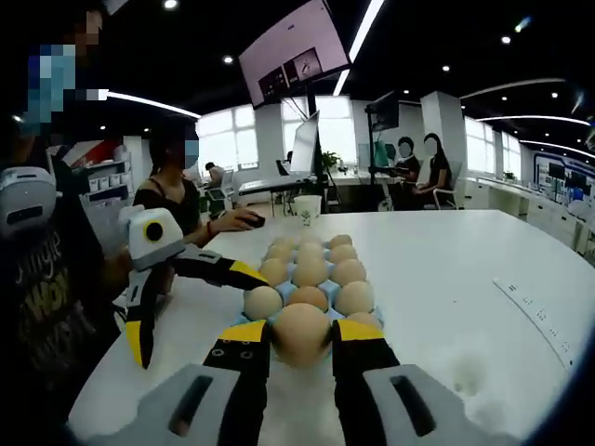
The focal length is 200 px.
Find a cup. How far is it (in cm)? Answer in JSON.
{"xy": [307, 203], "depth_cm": 48.0}
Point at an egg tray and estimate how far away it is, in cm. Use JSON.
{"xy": [329, 287], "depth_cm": 20.6}
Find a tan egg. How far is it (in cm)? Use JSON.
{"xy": [300, 327], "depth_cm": 10.3}
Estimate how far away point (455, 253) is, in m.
0.309
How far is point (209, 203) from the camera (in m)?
3.545
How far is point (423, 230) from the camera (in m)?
0.440
